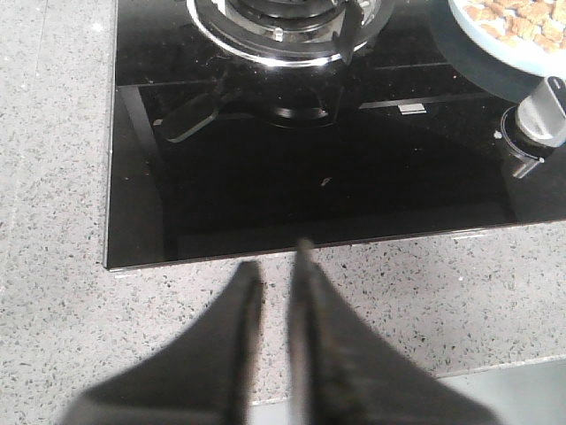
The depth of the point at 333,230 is 29.0 centimetres.
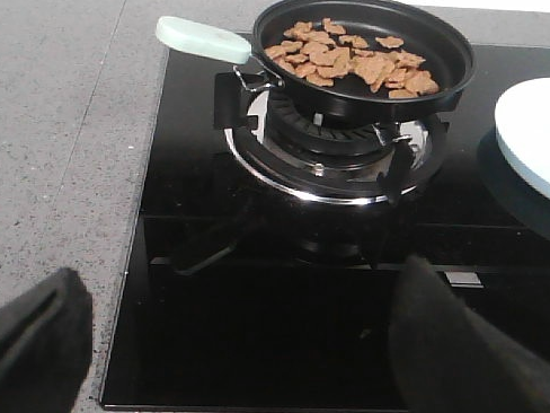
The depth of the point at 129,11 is 60.6 centimetres.
